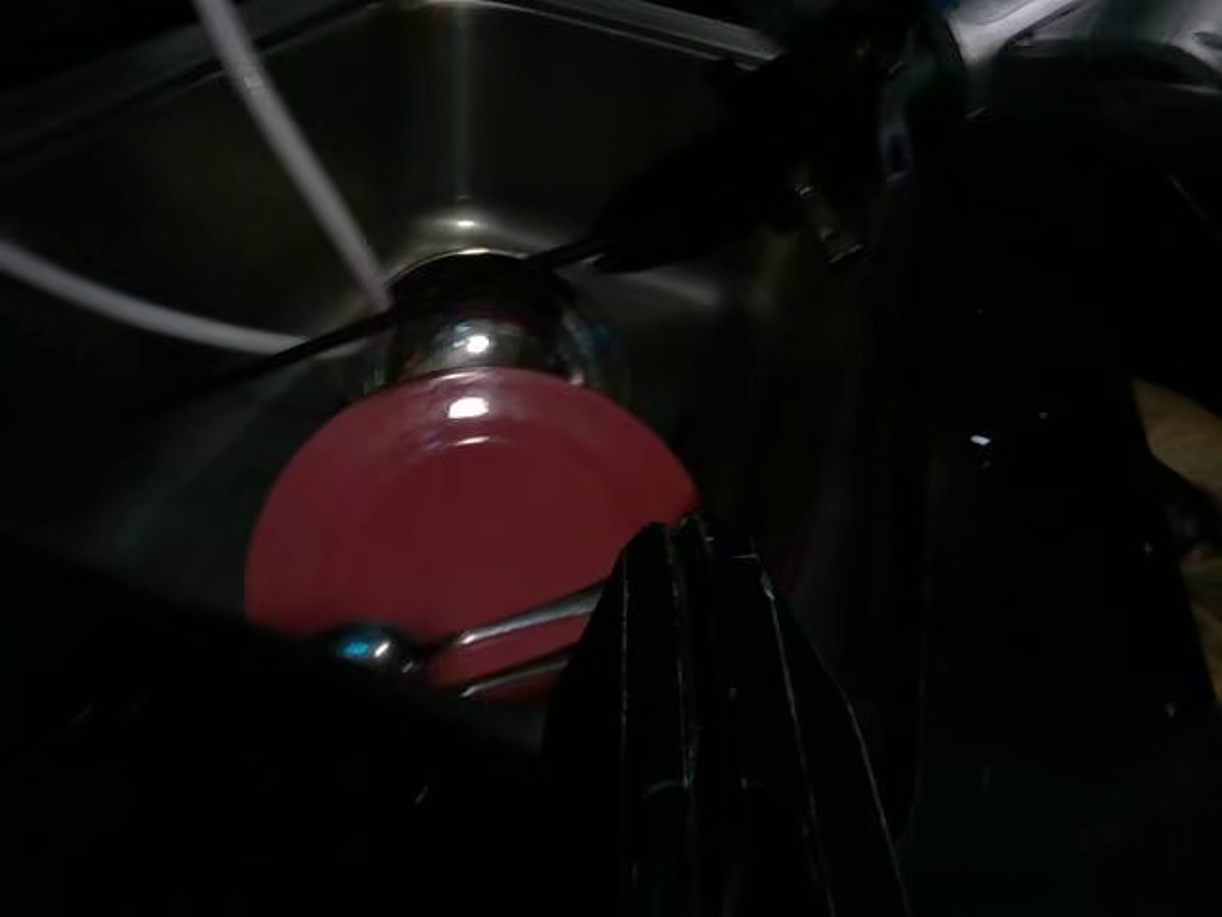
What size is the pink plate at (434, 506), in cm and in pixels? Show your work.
Actual span ≈ 20.5 cm
Edges: (246, 568), (654, 435)
Apparent span = √((654 − 246)² + (568 − 435)²) = 429 px
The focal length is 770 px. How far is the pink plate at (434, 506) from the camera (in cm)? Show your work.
Distance = focal length × actual span / apparent span = 770 × 20.5 / 429 = 36.8 cm
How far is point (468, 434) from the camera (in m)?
0.400
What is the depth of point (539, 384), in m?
0.408
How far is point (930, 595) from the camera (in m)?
0.183
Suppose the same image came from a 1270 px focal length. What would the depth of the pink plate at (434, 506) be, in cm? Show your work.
Distance = focal length × actual span / apparent span = 1270 × 20.5 / 429 = 60.7 cm
